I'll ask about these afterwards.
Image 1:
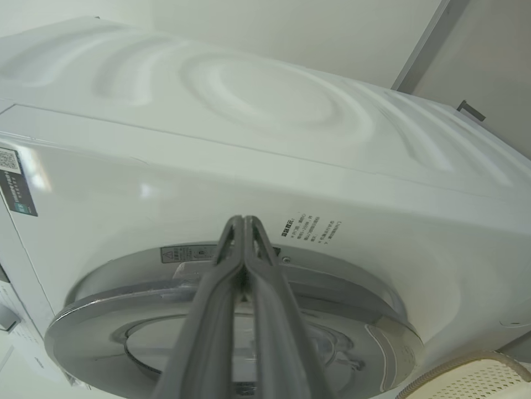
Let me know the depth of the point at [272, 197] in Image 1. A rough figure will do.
19 cm
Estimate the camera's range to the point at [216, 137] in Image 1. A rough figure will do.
20 cm
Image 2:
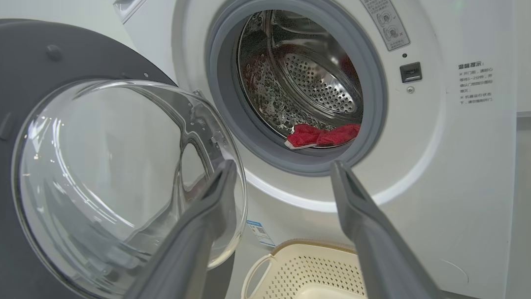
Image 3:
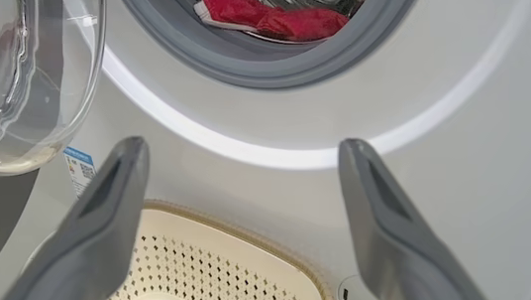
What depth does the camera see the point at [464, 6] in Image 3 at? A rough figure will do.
34 cm
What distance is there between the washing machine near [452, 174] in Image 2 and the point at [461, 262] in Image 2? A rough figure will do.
19 cm
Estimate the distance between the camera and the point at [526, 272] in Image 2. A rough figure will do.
40 cm
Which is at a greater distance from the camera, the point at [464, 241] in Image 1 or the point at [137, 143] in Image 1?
The point at [464, 241] in Image 1
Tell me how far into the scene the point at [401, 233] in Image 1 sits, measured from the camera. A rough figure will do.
22 cm
